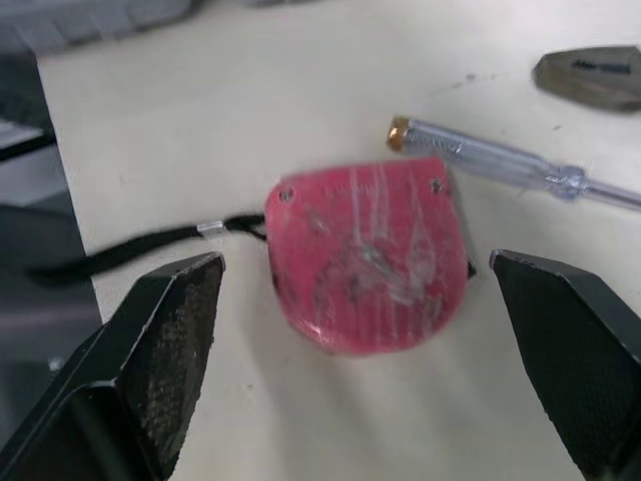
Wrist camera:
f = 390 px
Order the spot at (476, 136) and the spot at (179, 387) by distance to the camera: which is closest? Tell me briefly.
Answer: The spot at (179, 387) is closest.
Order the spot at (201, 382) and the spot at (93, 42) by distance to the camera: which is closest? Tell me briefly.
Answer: The spot at (201, 382) is closest.
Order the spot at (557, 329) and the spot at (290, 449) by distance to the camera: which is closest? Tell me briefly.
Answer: The spot at (557, 329) is closest.
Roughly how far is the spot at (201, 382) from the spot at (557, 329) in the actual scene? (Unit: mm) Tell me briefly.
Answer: Approximately 72 mm.
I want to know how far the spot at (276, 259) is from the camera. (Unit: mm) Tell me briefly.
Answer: Roughly 109 mm from the viewpoint.
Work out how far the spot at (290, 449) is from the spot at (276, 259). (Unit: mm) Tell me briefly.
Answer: Estimated: 53 mm.
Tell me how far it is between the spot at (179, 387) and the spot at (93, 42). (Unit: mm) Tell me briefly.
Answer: Approximately 162 mm.
